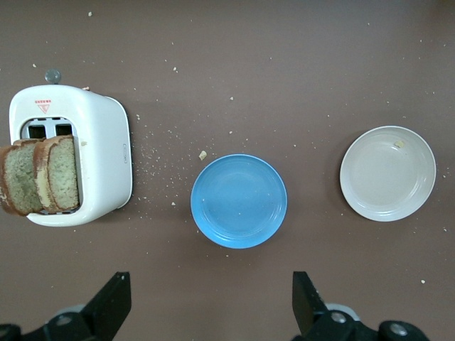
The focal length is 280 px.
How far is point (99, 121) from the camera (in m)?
0.44
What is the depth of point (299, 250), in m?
0.60
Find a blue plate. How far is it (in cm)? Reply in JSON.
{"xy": [239, 198], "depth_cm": 58.4}
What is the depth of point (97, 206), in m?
0.44
